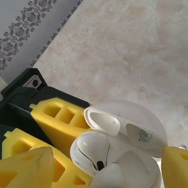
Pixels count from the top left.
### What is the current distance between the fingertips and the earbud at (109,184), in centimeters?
1.1 cm

